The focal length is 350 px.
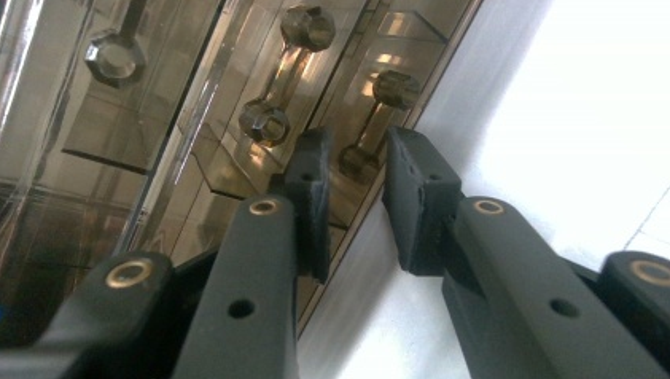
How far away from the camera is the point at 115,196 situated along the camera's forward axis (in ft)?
0.268

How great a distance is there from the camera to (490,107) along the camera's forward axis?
0.323ft

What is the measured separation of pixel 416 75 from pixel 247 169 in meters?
0.058

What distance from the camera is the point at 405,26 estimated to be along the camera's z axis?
3.92 inches

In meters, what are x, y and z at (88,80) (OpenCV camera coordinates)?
(-0.050, -0.022, 0.069)

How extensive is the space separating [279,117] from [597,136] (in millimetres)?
73

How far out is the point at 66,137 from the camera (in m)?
0.072

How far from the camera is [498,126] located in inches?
3.75

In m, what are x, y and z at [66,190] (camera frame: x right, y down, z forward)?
(-0.061, 0.000, 0.077)

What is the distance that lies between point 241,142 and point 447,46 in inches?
2.82

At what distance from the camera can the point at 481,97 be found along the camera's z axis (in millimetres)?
102

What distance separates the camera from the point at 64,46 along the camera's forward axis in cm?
6.5

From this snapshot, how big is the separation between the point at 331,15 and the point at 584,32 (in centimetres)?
6.3

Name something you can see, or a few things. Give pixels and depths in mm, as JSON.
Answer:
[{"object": "drawer knob", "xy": [377, 118], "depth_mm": 105}]

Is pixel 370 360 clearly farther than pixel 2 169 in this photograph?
Yes

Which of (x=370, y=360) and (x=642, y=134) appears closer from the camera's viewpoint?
(x=642, y=134)

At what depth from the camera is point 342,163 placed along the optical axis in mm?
108
